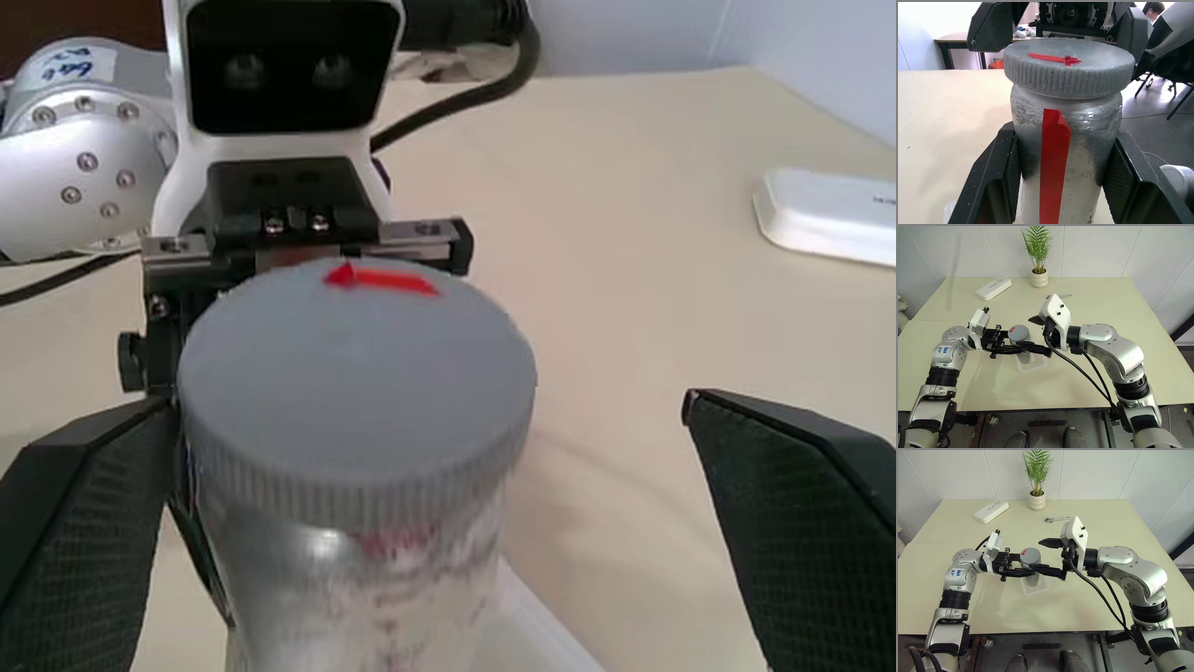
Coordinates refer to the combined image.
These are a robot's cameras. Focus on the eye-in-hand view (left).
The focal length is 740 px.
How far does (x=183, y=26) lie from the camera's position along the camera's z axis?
5.03 inches

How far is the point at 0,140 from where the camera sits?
0.688ft

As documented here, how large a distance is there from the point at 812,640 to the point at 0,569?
0.077m

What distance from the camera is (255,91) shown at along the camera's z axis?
0.488 ft

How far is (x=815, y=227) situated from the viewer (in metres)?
0.571

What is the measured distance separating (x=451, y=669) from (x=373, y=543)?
39 millimetres

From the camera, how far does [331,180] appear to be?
0.559ft

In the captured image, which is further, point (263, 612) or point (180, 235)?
point (180, 235)

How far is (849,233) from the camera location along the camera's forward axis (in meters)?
0.569

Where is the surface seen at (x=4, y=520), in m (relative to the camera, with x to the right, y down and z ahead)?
(-0.039, 0.016, 0.062)

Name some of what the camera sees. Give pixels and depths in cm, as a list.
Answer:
- lid (352, 366): 9.6 cm

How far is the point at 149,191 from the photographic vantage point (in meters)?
0.225

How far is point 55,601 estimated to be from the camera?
0.061 metres

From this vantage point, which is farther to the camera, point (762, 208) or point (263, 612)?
point (762, 208)

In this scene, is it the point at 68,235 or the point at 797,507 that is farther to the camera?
the point at 68,235

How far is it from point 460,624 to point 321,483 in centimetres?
3.8

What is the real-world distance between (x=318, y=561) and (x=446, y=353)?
31 mm

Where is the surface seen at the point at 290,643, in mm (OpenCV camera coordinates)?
(-22, 42, 99)
